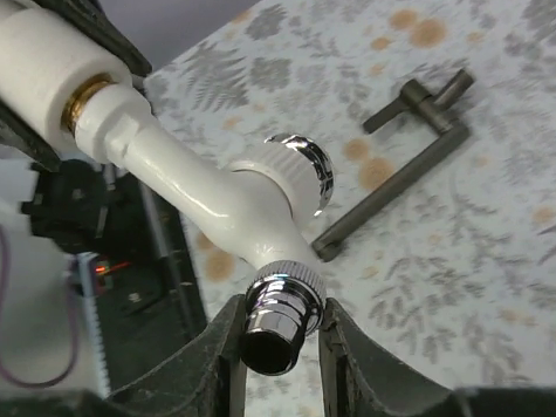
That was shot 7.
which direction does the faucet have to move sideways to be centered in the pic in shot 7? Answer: right
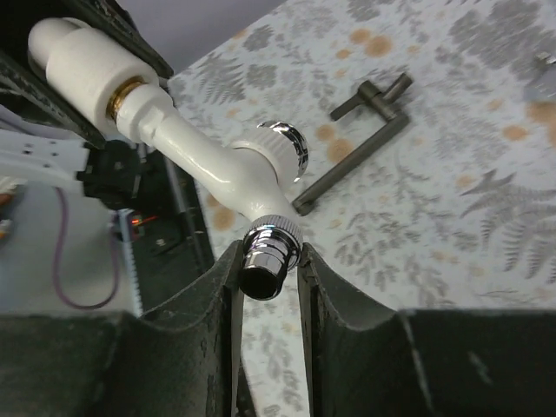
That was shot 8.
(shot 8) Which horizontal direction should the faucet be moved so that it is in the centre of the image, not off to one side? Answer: right
